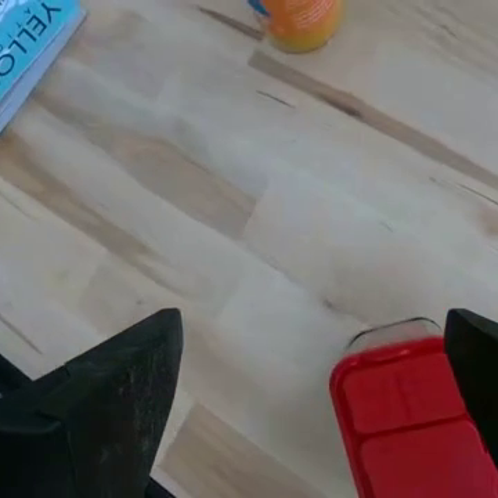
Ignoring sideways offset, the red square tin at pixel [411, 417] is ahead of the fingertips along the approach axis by 22 millimetres.
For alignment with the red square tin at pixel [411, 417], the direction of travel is right.
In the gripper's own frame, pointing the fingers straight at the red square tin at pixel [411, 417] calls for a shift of 34 millimetres to the right and 46 millimetres down.
